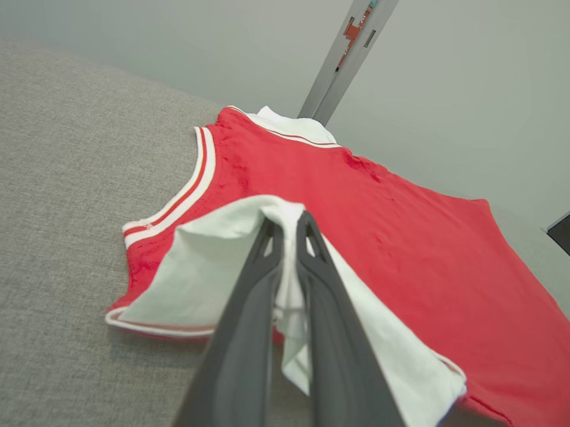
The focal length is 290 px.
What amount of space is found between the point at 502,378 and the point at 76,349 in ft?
0.92

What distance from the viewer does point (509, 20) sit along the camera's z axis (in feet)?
1.90

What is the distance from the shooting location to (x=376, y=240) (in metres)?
0.27

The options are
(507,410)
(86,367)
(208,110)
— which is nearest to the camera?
(86,367)

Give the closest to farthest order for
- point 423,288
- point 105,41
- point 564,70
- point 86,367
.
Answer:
1. point 86,367
2. point 423,288
3. point 105,41
4. point 564,70

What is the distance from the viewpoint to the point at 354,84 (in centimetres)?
64.9

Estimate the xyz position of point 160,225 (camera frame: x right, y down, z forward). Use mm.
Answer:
(-79, 8, 184)

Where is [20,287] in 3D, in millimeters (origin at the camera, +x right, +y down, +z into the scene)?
(-126, 36, 133)

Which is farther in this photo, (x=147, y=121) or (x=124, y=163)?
(x=147, y=121)

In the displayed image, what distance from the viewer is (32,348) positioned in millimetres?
121

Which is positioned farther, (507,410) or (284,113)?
(284,113)

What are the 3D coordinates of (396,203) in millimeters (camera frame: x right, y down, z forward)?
(129, -11, 339)

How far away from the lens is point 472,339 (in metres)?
0.23

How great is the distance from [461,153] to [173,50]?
769 mm

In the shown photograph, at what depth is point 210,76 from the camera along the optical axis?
0.61m

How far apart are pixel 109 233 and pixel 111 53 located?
57.3cm

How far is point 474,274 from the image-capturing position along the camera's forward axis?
0.984 feet

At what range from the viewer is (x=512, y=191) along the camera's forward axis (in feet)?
3.01

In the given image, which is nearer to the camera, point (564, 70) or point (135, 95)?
point (135, 95)

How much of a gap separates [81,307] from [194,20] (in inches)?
22.94

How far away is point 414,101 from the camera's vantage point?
2.254ft

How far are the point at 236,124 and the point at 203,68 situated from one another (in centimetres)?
38.1

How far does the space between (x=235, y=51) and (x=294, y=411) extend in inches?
24.49
